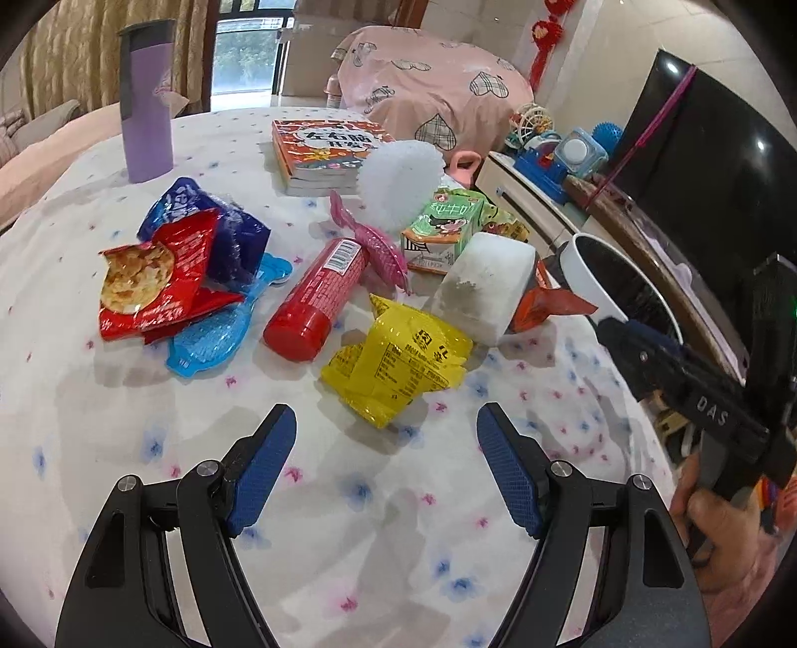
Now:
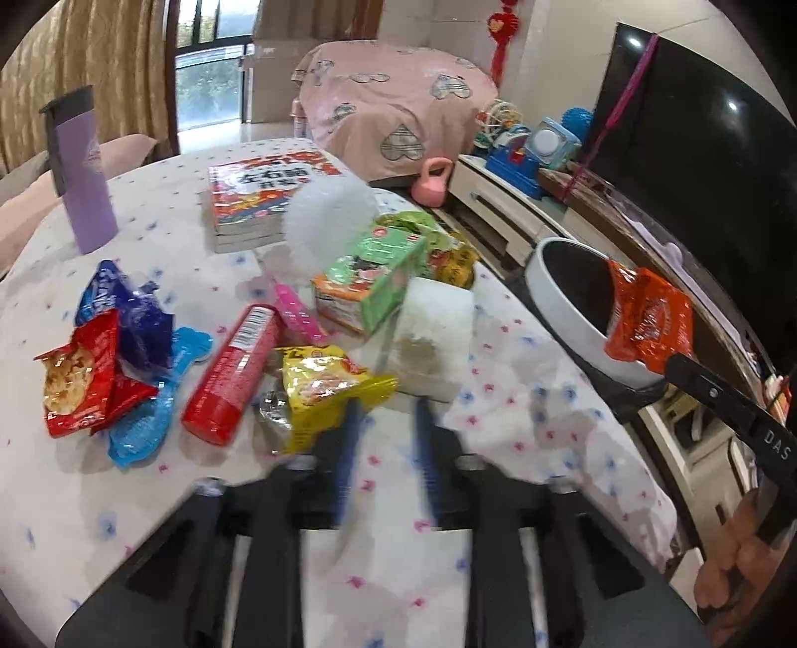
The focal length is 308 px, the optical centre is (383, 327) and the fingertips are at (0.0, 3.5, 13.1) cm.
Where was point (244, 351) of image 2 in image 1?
[338, 273]
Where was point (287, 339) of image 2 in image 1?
[371, 272]
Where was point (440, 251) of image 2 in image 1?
[495, 224]
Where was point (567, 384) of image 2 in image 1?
[593, 353]
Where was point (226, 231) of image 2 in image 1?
[302, 175]
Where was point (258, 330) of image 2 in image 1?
[349, 258]
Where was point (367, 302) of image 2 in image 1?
[459, 245]
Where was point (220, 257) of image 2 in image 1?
[291, 199]
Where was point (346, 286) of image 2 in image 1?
[435, 234]
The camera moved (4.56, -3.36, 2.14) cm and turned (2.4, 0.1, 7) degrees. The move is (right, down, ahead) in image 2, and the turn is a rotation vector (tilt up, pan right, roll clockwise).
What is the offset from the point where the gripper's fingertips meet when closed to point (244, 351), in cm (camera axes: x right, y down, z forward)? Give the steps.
In image 1: (338, 273)
Lens distortion: too large to triangulate
Estimated depth ≈ 15.6 cm
Right of the camera ≈ -7.6 cm
Down from the camera ≈ 1.3 cm
From the fingertips = (right, down, depth) − fingertips = (-7.6, 1.3, 15.6) − (0.0, 3.5, 13.1) = (-7.6, -2.2, 2.5) cm
If I closed now, would that point be between the fingertips? no
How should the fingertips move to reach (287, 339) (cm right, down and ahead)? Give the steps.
In image 1: (371, 272)
Lens distortion: small
Without the rotation = (371, 272) rotated by (-2.4, -0.1, -7) degrees = (365, 287)
Disparity in x = 365 − 287 = 78 px
Pixels from centre = 365 − 383 = -18 px
Depth = (focal length × move right − pixels from centre × move ahead) / disparity = (308 × 4.56 − (-18) × 2.14) / 78 = (1404.48 − (-38.52)) / 78 = 1443 / 78 = 18.5 cm
Right of the camera ≈ -6.0 cm
Down from the camera ≈ 0.8 cm
From the fingertips = (right, down, depth) − fingertips = (-6.0, 0.8, 18.5) − (0.0, 3.5, 13.1) = (-6.0, -2.7, 5.4) cm
If I closed now, would that point be between the fingertips? no
